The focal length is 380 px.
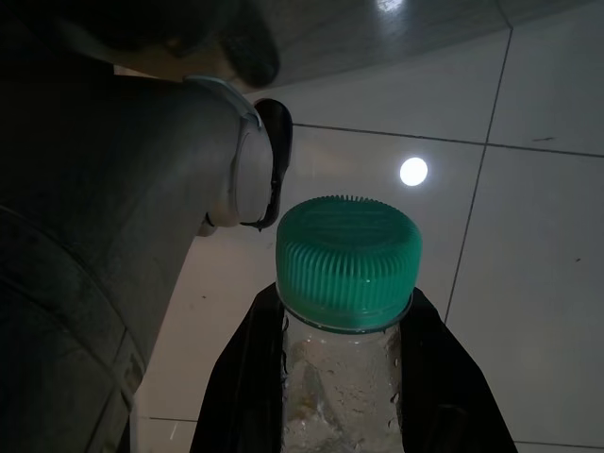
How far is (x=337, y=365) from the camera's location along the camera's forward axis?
7.8 cm

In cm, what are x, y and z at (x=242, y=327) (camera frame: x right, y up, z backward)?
(-1.4, -2.5, -8.7)

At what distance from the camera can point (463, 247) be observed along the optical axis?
624mm

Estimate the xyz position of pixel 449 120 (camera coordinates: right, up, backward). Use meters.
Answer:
(0.227, 0.154, -0.587)

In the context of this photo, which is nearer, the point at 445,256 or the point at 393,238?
the point at 393,238

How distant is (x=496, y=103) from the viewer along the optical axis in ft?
1.886

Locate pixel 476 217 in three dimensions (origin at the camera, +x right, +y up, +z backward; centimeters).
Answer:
(27.9, 0.4, -61.1)

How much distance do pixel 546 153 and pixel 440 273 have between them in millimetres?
243

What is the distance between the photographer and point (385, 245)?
0.069m

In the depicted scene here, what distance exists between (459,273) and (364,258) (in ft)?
2.060

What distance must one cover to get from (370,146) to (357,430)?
550 mm

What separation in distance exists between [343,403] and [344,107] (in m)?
0.544

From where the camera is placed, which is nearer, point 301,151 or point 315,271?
point 315,271

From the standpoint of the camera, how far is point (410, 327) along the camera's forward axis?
3.13 inches

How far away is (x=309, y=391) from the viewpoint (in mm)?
81

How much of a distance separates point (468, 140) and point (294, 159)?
27.2 centimetres

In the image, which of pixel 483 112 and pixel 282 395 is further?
pixel 483 112

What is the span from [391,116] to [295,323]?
557 millimetres

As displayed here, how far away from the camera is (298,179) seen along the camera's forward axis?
61.6 cm

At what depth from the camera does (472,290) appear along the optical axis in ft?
2.112

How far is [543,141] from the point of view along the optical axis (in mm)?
571
